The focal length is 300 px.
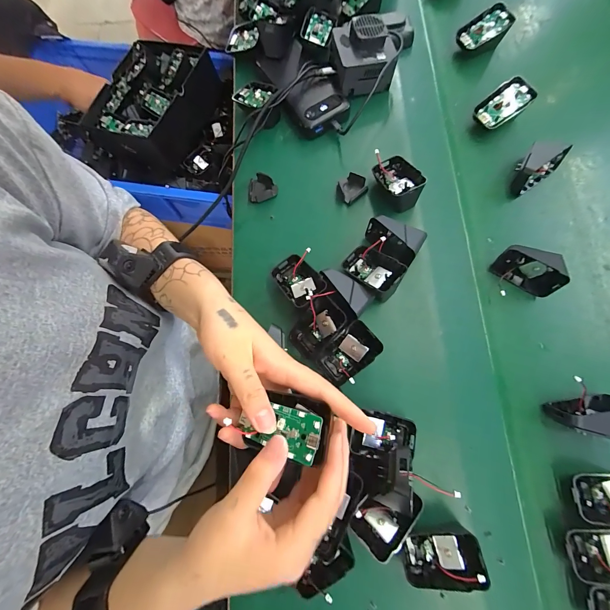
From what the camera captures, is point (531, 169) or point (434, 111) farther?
point (434, 111)

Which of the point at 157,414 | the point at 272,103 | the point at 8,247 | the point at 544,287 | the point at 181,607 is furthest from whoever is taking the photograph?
the point at 272,103

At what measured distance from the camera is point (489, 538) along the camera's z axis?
298mm

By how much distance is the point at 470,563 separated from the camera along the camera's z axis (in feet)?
0.867

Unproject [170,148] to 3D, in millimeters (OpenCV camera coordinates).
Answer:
(-271, -315, 612)

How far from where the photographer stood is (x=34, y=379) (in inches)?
7.19

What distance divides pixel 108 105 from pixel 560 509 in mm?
959

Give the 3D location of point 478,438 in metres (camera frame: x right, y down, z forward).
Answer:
(0.189, 0.146, 0.329)

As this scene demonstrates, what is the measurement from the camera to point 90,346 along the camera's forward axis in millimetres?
218

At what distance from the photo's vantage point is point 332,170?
41.4 centimetres

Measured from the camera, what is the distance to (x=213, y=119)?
0.699 metres

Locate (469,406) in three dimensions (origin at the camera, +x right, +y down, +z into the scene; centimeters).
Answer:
(18.5, 11.4, 34.0)

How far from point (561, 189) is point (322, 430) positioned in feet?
1.473

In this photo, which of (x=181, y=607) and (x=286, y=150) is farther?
(x=286, y=150)

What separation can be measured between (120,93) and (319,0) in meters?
0.447

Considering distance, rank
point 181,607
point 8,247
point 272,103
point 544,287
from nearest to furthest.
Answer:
1. point 8,247
2. point 181,607
3. point 544,287
4. point 272,103

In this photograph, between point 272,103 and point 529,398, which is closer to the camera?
point 529,398

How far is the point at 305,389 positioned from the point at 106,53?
1.023 meters

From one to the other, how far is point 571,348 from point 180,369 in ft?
1.506

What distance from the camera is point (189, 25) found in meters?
0.837

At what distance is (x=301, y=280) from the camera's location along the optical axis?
370 mm

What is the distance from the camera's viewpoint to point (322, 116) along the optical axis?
413mm

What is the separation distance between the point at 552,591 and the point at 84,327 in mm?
480
